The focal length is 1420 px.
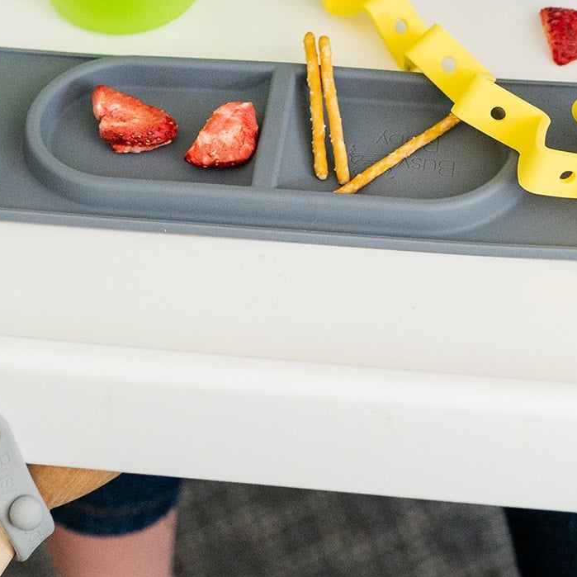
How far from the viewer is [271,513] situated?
3.61 ft

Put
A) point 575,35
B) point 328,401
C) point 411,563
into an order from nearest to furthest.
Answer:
point 328,401
point 575,35
point 411,563

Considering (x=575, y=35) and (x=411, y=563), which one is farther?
(x=411, y=563)

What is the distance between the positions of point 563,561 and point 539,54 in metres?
0.30

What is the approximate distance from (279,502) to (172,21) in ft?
1.82

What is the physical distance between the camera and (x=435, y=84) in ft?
1.93

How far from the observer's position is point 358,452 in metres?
0.52

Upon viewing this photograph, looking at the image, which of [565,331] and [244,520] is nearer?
[565,331]

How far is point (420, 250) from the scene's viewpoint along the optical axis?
54 cm

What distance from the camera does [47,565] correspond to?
1063 mm

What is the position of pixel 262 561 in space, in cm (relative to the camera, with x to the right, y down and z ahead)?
(-2, 20, 108)

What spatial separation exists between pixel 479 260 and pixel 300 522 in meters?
0.59

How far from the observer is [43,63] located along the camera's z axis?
61 cm

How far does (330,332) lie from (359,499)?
0.60m

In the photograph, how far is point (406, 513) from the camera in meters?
1.09

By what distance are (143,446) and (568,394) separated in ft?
0.51

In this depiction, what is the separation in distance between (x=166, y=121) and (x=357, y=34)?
0.33 ft

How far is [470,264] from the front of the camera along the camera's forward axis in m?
0.54

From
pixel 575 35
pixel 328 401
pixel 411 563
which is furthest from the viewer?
pixel 411 563

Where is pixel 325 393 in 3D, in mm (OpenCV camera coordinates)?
(13, 36, 502)

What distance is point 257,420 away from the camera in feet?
1.68

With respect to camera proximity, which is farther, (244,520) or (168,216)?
(244,520)

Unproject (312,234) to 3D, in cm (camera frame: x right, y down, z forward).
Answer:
(1, -2, 54)
